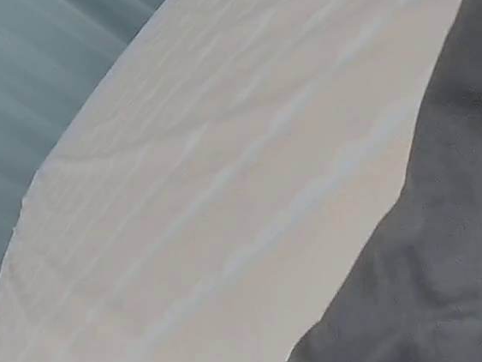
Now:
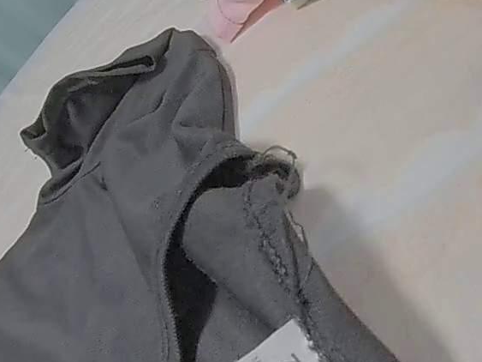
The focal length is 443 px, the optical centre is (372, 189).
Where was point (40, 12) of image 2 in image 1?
[77, 75]
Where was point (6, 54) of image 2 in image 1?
[42, 123]
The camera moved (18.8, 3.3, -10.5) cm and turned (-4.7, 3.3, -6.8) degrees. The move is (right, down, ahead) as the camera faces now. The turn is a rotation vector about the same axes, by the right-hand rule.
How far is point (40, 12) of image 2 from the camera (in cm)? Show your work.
Same point in image 1: (77, 75)
Lens distortion: too large to triangulate
Depth by eye ~ 126.0 cm
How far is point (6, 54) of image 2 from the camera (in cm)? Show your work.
Same point in image 1: (42, 123)
Lens distortion: too large to triangulate
Depth by eye ~ 132.1 cm
